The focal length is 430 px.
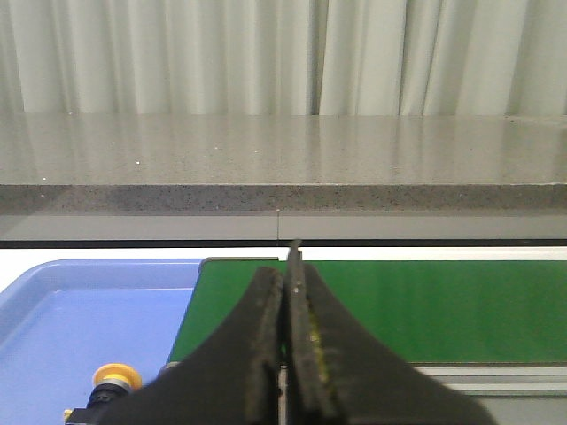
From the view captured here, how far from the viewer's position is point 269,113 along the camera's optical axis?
117.1 centimetres

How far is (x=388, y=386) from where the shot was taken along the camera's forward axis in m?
0.063

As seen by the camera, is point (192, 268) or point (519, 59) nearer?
point (192, 268)

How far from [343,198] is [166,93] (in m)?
0.733

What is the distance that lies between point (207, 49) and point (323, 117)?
34.4 centimetres

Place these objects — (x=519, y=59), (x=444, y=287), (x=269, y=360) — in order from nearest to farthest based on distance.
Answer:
(x=269, y=360)
(x=444, y=287)
(x=519, y=59)

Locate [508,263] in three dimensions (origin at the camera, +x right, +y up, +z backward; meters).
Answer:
(0.222, -0.070, -0.435)

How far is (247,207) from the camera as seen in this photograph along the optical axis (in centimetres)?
60.6

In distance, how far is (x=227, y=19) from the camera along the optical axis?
1081 mm

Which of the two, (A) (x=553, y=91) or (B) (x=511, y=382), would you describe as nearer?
(B) (x=511, y=382)

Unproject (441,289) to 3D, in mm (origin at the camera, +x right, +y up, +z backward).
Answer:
(140, -86, -388)

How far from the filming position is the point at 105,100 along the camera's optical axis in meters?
1.163

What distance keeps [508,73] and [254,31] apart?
0.664 m

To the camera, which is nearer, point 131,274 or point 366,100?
point 131,274

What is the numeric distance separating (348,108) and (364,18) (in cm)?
22.6

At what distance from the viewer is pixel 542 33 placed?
1118 millimetres

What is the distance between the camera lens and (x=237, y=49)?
3.637ft

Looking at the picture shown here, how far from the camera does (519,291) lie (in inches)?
15.18

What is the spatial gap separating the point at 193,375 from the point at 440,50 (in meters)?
1.182

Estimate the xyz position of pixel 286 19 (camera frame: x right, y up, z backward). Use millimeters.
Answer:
(6, 430, -1085)

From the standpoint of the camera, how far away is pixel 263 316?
0.292 feet

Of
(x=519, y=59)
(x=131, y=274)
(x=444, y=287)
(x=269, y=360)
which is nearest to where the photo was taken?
(x=269, y=360)

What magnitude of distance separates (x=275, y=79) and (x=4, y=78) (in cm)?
68.3
